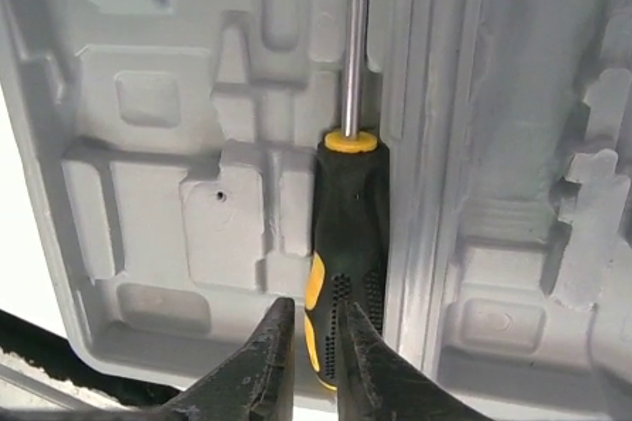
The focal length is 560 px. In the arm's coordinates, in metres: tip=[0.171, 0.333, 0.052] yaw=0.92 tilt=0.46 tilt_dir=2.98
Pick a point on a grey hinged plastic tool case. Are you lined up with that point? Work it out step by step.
Grey hinged plastic tool case: at (570, 54)
Spot straight below the gripper: (326, 278)
Gap right in the picture ≈ 0.059 m
Gap up in the picture ≈ 0.063 m
Picture right, in the arm's axes = (cos(yaw), sin(yaw)) = (cos(0.92), sin(0.92)) = (0.606, 0.796)
Picture up, in the arm's axes = (-sin(yaw), cos(yaw)) = (-0.796, 0.606)
Move = gap right * picture right + gap up * picture up = 0.059 * (0.606, 0.796) + 0.063 * (-0.796, 0.606) = (-0.014, 0.085) m
Goal = tip + move = (0.171, 0.333) + (-0.014, 0.085) = (0.157, 0.418) m
Length of the move = sqrt((-0.014)^2 + 0.085^2) = 0.086 m
Lined up (within 0.02 m)? 0.086 >= 0.02, so no
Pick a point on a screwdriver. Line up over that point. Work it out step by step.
Screwdriver: at (350, 216)
Spot straight below the gripper: (326, 278)
Gap right in the picture ≈ 0.007 m
Gap up in the picture ≈ 0.020 m
Picture right, in the arm's axes = (cos(yaw), sin(yaw)) = (cos(0.92), sin(0.92)) = (0.606, 0.796)
Picture up, in the arm's axes = (-sin(yaw), cos(yaw)) = (-0.796, 0.606)
Move = gap right * picture right + gap up * picture up = 0.007 * (0.606, 0.796) + 0.020 * (-0.796, 0.606) = (-0.012, 0.018) m
Goal = tip + move = (0.171, 0.333) + (-0.012, 0.018) = (0.159, 0.351) m
Length of the move = sqrt((-0.012)^2 + 0.018^2) = 0.022 m
Lined up before the move (within 0.02 m)? 0.022 >= 0.02, so no
